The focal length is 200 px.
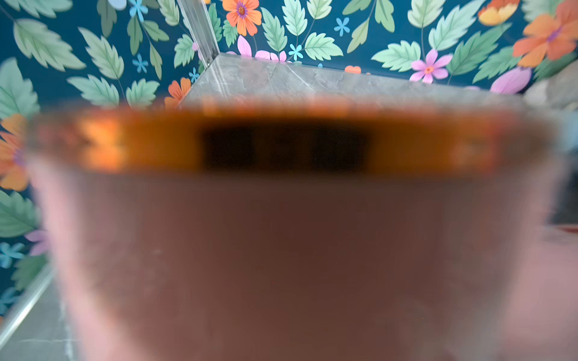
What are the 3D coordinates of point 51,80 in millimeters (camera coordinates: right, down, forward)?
(-321, -134, 284)

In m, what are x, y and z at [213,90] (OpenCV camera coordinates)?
(-0.134, -0.175, 0.416)

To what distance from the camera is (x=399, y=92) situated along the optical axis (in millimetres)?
358

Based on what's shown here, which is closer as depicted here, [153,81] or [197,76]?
[153,81]

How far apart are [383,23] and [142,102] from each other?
0.47 m

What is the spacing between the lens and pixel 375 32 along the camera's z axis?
358 millimetres

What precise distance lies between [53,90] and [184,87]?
0.762 feet

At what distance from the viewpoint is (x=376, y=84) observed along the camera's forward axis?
14.75 inches

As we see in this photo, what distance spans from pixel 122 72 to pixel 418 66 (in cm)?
53.8

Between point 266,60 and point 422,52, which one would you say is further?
point 266,60

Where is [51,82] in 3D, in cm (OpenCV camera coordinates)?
(-32.2, -13.2, 28.5)

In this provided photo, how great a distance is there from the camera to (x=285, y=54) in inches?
17.59

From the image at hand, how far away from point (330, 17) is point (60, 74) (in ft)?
1.44

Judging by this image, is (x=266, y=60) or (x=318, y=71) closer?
(x=318, y=71)

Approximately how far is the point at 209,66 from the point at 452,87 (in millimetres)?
486

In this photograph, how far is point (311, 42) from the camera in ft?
1.35

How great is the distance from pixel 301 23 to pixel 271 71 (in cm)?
9.8

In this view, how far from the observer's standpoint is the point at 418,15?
0.32 metres

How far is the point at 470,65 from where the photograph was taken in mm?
342

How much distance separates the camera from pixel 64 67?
0.962 ft

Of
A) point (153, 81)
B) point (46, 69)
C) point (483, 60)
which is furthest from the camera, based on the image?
point (153, 81)

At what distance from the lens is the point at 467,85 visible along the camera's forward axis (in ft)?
1.18

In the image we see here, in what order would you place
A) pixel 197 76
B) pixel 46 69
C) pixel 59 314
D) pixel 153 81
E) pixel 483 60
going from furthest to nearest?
1. pixel 197 76
2. pixel 153 81
3. pixel 483 60
4. pixel 46 69
5. pixel 59 314
